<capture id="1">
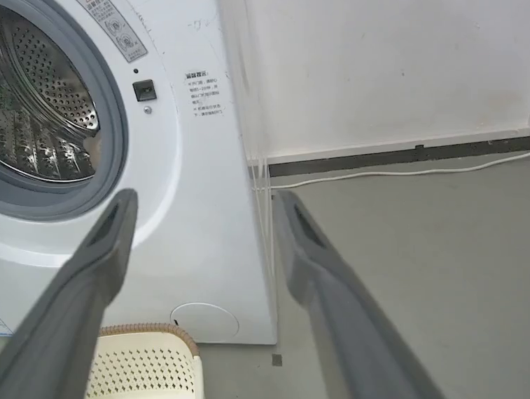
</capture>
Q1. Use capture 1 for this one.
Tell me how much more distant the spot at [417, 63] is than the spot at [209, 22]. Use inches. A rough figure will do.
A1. 22 in

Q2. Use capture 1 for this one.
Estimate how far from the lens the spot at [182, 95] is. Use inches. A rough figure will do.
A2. 13 in

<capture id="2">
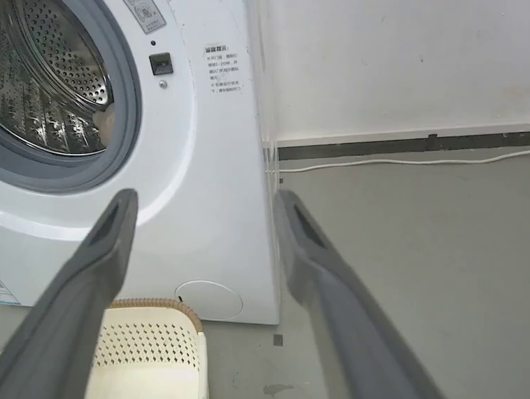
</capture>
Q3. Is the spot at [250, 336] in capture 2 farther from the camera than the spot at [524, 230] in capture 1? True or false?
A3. false

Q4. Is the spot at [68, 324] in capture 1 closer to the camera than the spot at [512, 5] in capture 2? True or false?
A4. true

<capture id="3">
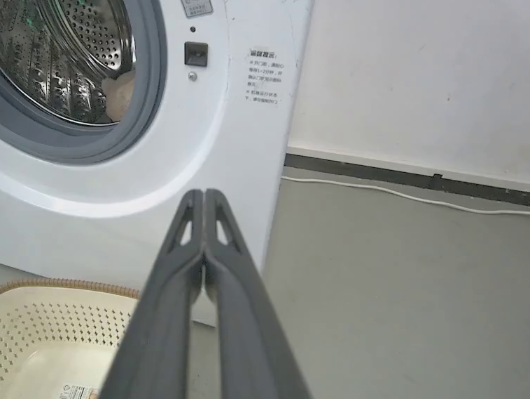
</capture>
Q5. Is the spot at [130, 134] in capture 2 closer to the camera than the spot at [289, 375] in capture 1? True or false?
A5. true

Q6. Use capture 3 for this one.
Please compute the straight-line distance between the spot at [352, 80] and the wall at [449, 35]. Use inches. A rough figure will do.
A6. 8 in

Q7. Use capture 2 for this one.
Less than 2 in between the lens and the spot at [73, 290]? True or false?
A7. false

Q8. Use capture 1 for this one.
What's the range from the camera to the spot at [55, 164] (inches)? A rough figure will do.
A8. 24 in

